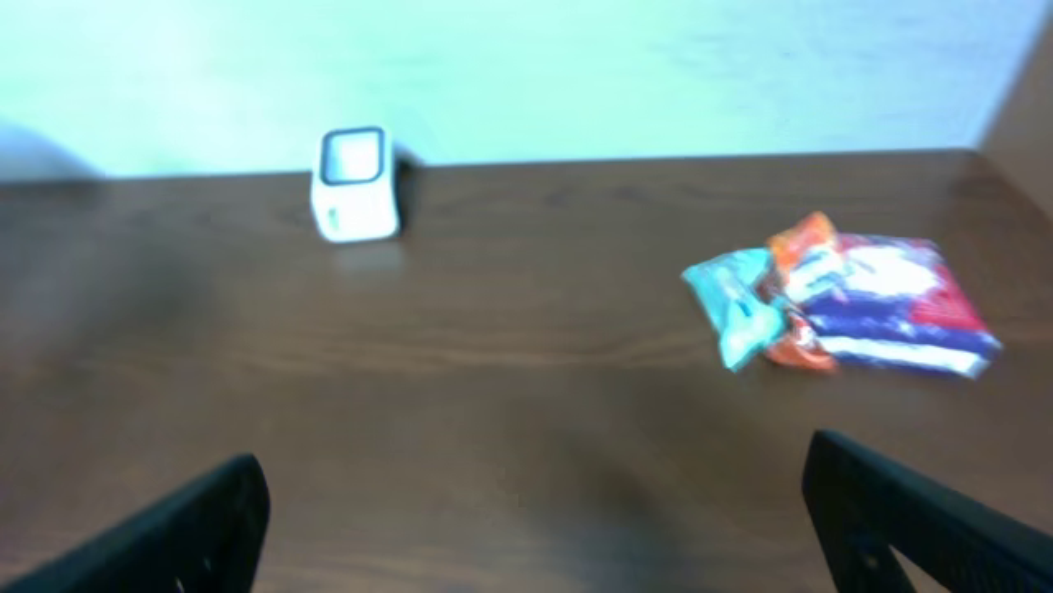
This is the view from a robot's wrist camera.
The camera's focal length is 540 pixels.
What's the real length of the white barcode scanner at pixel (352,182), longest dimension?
133 mm.
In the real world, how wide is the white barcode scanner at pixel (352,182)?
91 mm.
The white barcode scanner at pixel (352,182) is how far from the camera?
590 mm.
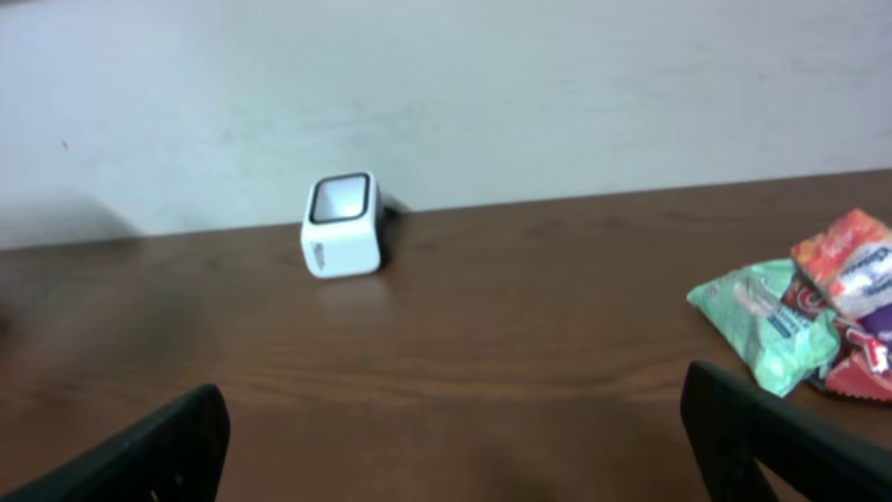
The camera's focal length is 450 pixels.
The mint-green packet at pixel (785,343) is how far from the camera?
300 mm.
